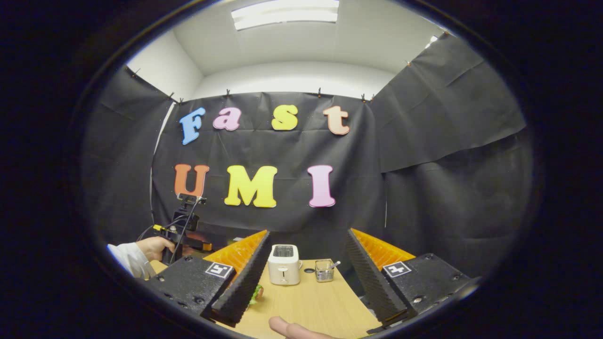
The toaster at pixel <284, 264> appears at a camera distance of 47.2 cm.
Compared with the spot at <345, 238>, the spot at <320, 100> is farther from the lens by 27.9 cm.
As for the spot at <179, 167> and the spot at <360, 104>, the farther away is the spot at <360, 104>.
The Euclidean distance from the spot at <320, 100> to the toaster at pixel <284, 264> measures 131.1 cm.
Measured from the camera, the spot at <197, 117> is 102.4 cm away.
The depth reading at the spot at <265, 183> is 97.3 cm.
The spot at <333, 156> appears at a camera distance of 100.6 cm.
